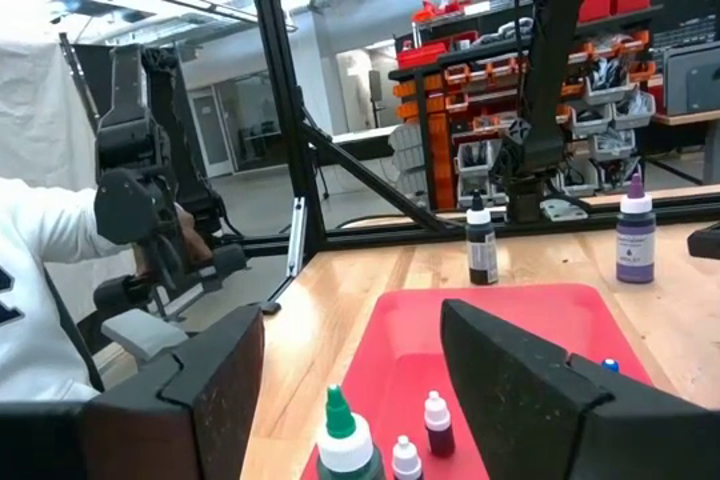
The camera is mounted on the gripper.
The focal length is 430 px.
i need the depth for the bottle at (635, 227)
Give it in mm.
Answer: 436
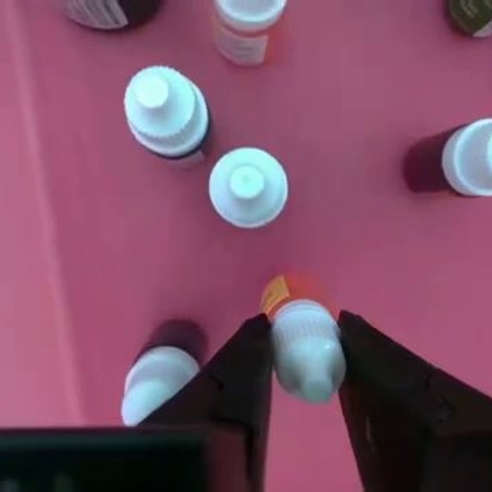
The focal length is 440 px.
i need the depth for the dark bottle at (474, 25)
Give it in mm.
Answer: 123
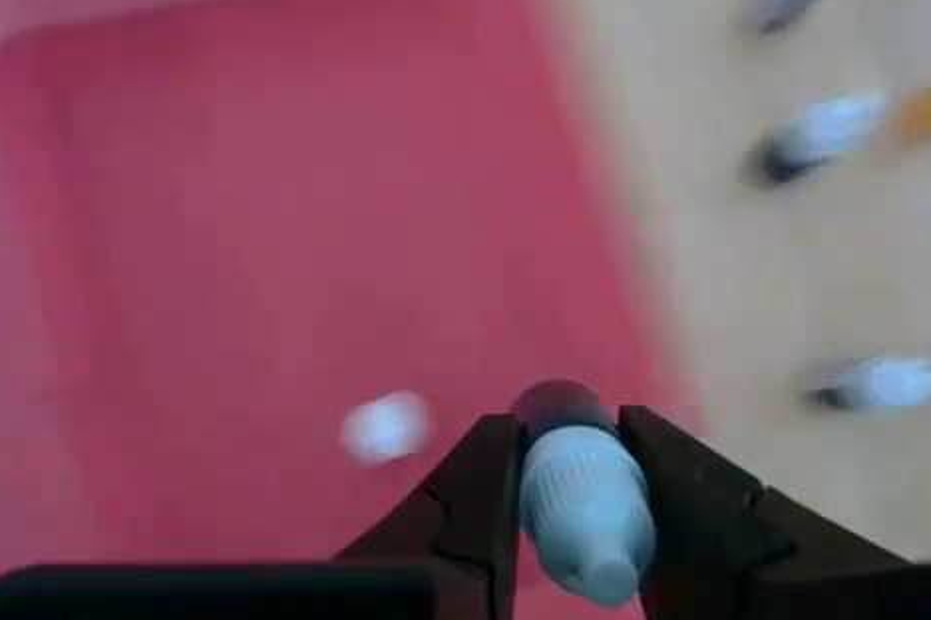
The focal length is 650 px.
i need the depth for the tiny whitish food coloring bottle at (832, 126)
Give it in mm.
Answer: 212
